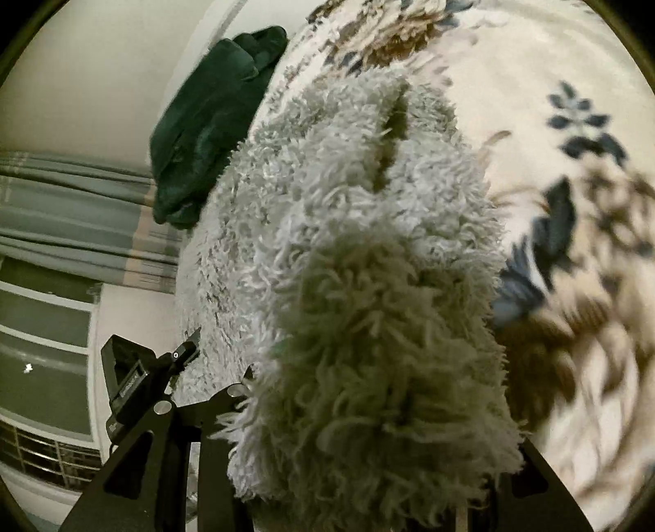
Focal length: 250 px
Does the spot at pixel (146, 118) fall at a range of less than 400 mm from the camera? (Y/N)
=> N
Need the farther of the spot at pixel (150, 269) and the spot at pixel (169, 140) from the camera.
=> the spot at pixel (150, 269)
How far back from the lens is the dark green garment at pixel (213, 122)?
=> Maybe 523 mm.
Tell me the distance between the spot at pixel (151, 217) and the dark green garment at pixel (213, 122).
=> 1134 mm or so.
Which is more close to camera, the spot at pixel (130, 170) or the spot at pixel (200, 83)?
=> It's the spot at pixel (200, 83).
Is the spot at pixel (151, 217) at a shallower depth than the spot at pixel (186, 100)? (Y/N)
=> N
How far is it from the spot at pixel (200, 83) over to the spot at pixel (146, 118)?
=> roughly 770 mm
